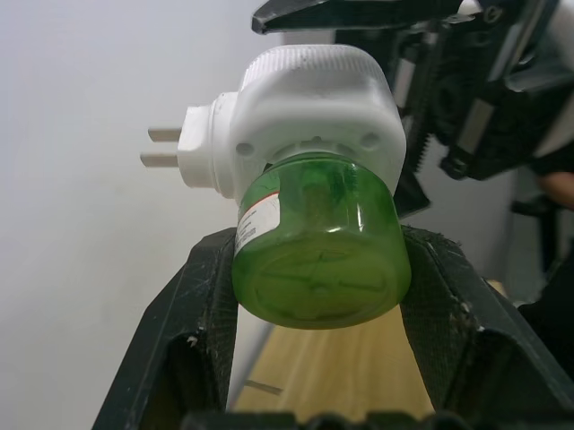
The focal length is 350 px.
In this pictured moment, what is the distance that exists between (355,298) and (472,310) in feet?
0.083

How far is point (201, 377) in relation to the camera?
2.47 inches

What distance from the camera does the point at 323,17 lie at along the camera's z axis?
0.089 m

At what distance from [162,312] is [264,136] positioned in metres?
0.050

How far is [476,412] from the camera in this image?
0.065 metres

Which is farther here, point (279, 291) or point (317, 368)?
point (317, 368)

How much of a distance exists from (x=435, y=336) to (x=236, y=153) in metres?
0.069

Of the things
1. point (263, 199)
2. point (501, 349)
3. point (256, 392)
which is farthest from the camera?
point (256, 392)

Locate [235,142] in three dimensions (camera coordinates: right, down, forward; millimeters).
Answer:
(-14, -20, 99)

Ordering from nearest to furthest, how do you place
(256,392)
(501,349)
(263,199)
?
(501,349)
(263,199)
(256,392)

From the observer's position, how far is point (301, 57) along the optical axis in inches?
3.70

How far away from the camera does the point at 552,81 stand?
0.337 ft

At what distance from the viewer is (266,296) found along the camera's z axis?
80mm

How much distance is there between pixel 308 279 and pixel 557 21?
0.107 m

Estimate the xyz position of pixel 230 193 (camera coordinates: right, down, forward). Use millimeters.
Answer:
(-17, -6, 111)

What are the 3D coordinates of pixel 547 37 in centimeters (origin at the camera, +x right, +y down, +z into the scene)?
(7.7, -5.2, 10.2)

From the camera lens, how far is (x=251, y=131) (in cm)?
9.2

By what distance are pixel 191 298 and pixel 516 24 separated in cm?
11.4

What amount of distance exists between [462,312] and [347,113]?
0.057 m

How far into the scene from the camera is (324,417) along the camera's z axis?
0.155ft

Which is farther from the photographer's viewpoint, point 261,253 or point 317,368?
point 317,368

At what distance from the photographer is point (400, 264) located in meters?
0.075

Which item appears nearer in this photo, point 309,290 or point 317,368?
point 309,290
